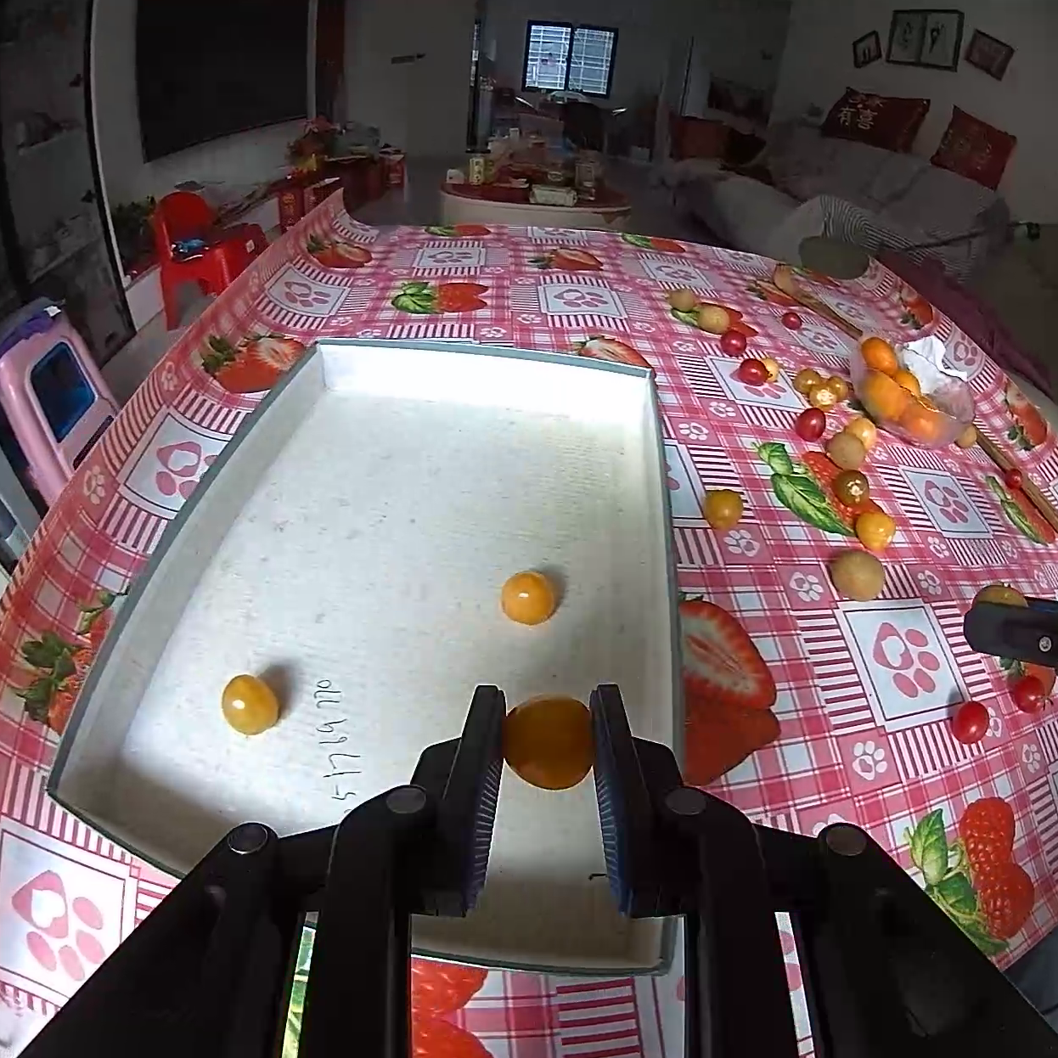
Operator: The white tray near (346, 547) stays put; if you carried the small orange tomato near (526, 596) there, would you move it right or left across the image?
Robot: Left
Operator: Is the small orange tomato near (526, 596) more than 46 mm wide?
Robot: No
